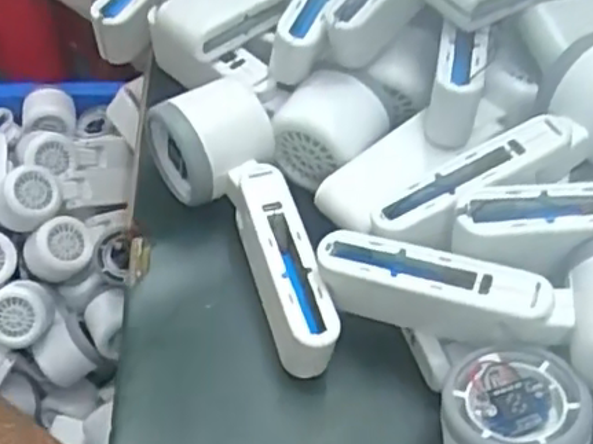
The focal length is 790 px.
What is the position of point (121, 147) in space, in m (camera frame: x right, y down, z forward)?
(-0.192, -0.081, 0.859)

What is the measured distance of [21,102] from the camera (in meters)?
0.916

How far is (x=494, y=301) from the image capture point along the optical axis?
0.335 meters

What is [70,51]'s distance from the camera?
1102 millimetres

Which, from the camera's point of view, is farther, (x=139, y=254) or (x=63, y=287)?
(x=63, y=287)

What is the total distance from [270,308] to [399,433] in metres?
0.083

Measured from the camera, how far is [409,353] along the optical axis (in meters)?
0.393

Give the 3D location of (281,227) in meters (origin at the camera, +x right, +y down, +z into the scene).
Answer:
(-0.008, 0.003, 0.395)

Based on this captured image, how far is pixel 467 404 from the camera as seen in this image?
331 mm

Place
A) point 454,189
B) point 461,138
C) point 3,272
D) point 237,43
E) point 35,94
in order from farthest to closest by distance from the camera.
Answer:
point 35,94 → point 3,272 → point 237,43 → point 461,138 → point 454,189

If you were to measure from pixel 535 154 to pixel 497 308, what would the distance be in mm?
82

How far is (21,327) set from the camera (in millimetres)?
733

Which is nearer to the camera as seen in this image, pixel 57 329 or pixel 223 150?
pixel 223 150

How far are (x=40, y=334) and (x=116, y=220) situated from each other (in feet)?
0.455

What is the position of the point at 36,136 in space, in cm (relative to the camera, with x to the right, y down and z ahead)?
(-27.2, -8.9, 81.7)

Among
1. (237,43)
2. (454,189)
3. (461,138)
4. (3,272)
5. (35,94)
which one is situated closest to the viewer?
(454,189)

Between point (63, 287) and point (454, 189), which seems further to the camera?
point (63, 287)

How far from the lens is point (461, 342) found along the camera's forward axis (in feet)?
1.225

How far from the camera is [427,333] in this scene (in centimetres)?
37.7

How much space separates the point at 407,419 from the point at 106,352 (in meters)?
0.462

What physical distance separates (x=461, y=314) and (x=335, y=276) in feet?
0.189

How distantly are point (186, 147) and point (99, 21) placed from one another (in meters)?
0.125

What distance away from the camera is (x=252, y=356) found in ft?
1.290
